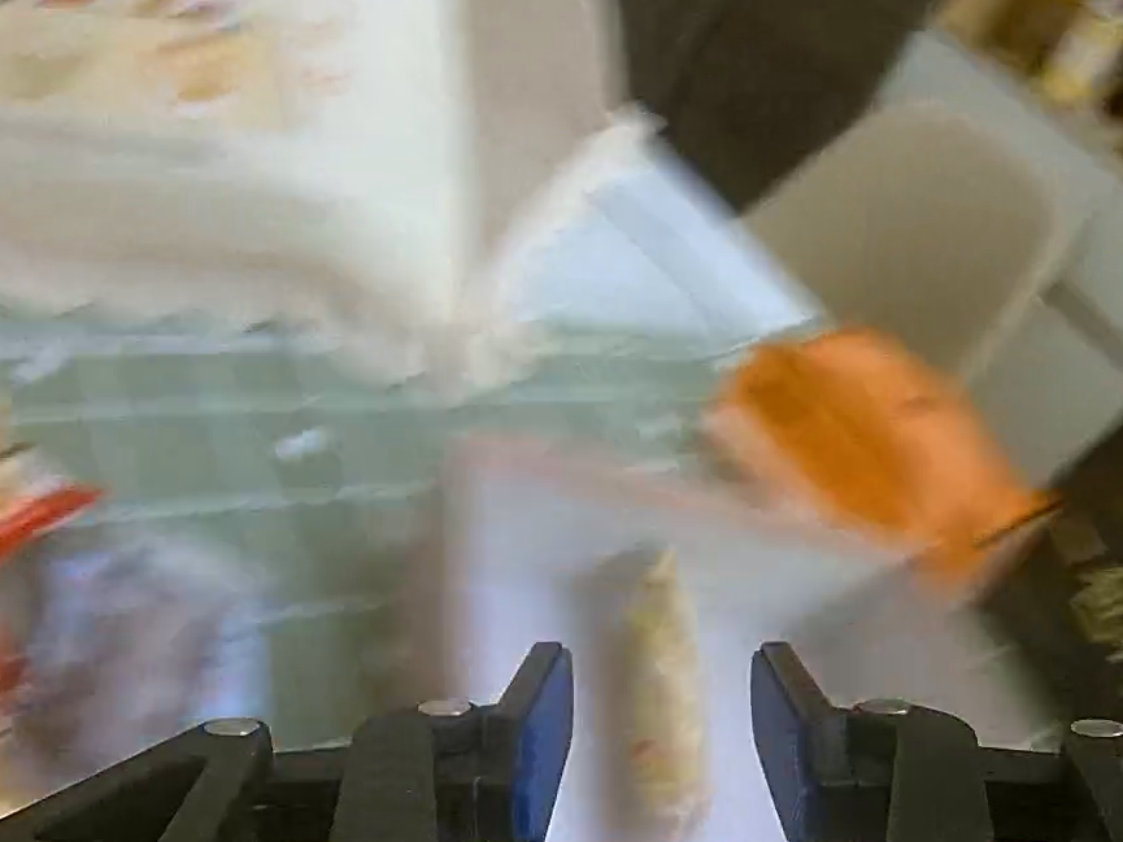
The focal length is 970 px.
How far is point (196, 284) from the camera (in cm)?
37.5
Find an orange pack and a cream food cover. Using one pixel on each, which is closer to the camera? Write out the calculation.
Orange pack: pixel (847, 426), depth ≈ 43.9 cm
Cream food cover: pixel (153, 4), depth ≈ 33.9 cm
Compare the depths: 33.9 < 43.9
Answer: cream food cover
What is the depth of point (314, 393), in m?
0.378
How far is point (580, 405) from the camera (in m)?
0.463
